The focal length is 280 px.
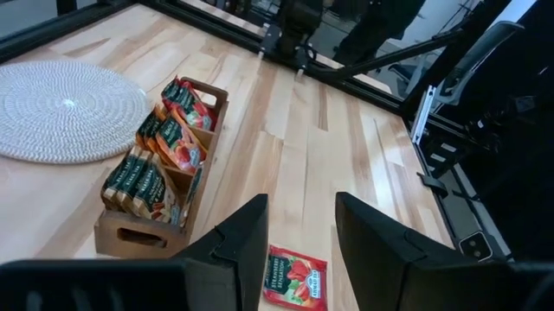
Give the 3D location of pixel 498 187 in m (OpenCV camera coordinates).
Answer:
(1.845, 0.243, 2.335)

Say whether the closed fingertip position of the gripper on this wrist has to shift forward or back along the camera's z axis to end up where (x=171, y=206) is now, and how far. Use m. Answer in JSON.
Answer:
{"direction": "forward", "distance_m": 0.167}

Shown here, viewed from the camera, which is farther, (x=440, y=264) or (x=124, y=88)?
(x=124, y=88)

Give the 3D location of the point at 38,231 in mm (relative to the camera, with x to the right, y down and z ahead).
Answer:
(-218, 66, 252)

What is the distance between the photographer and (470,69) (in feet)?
7.492

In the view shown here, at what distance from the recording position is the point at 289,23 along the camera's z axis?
2.088ft

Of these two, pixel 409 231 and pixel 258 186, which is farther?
pixel 258 186

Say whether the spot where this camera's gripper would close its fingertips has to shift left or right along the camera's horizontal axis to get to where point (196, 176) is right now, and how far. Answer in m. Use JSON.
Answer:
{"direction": "left", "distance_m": 0.087}

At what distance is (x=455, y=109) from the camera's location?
2601 mm

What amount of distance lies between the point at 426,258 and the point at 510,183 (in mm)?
2875

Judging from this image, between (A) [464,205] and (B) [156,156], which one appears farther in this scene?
(A) [464,205]

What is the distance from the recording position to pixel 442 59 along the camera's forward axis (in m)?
0.673

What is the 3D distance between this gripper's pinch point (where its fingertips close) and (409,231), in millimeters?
44

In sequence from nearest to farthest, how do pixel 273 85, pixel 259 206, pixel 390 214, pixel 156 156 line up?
pixel 259 206, pixel 156 156, pixel 390 214, pixel 273 85

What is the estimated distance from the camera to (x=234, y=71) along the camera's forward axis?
593 millimetres

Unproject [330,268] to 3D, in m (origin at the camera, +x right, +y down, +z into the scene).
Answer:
(0.063, 0.136, 0.345)

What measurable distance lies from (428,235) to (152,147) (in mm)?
437

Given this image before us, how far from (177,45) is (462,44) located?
635mm

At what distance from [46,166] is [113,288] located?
0.345 m

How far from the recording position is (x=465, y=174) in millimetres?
2680

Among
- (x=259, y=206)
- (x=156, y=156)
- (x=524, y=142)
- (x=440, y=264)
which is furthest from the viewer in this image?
(x=524, y=142)

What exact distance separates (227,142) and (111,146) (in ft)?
0.511

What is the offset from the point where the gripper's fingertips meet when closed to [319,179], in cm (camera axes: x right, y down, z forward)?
(5.6, 1.5, 34.6)

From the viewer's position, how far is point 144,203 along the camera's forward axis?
0.779ft

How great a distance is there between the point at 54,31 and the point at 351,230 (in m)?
0.564

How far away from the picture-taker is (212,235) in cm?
7.1

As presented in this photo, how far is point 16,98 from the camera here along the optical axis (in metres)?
0.330
